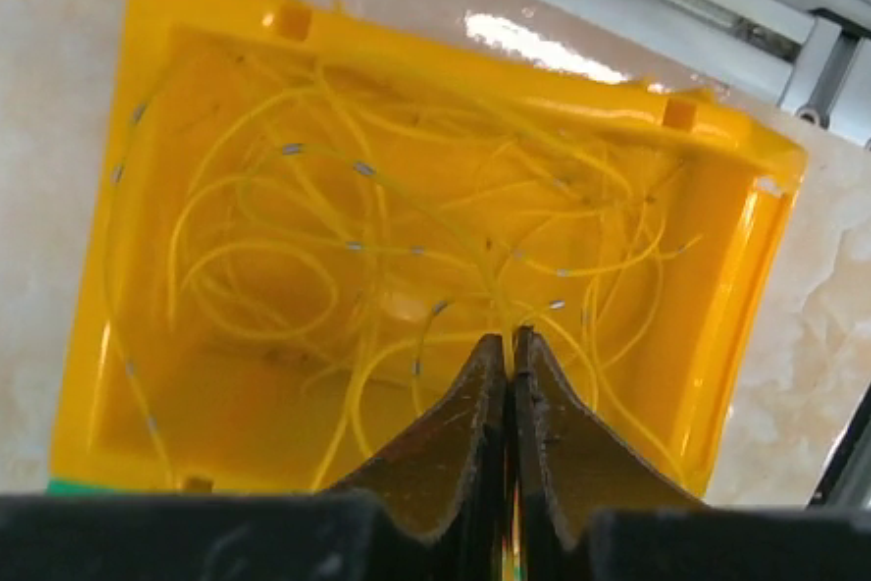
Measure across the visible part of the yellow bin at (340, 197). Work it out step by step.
True size: about 17.6 cm
Edges: (94, 222), (746, 334)
Size in pixels = sqrt((746 - 94)^2 + (334 - 222)^2) = 662 px
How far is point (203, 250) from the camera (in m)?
0.21
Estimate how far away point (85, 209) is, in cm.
24.5
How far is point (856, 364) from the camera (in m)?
0.28
